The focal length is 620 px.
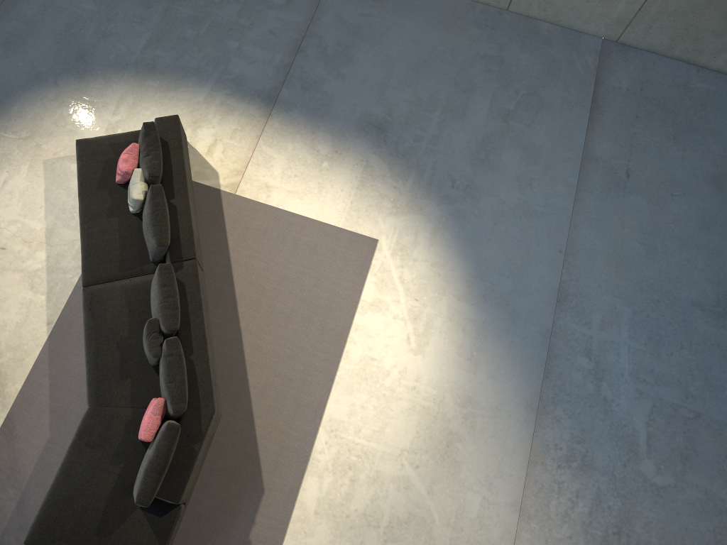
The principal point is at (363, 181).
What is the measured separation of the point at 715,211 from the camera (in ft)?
22.5

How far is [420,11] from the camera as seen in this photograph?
7.71 m

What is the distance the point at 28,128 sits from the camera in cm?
666

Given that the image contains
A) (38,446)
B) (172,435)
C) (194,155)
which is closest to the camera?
(172,435)

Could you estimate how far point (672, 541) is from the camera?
545 cm

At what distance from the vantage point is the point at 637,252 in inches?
259

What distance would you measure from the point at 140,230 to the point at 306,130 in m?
2.07

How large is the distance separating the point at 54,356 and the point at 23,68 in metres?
3.27

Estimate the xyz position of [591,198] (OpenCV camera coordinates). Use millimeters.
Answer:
(2492, 184, 6802)

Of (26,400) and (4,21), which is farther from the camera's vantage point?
(4,21)

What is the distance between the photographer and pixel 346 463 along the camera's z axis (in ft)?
18.1

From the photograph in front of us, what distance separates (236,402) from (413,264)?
2.15 metres

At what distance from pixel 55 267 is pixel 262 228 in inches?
79.3

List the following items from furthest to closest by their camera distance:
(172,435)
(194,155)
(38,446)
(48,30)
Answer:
(48,30) → (194,155) → (38,446) → (172,435)

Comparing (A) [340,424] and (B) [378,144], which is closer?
(A) [340,424]

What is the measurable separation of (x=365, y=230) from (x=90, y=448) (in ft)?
10.2

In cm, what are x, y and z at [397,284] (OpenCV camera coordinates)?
(34, 103, 623)

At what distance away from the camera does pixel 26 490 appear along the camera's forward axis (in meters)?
5.25

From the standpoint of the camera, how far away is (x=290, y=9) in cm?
757

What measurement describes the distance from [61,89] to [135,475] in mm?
4149

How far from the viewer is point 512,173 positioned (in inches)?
270

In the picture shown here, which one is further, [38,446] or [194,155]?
[194,155]

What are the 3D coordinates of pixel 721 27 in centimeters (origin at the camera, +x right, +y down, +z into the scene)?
(405, -174, 705)
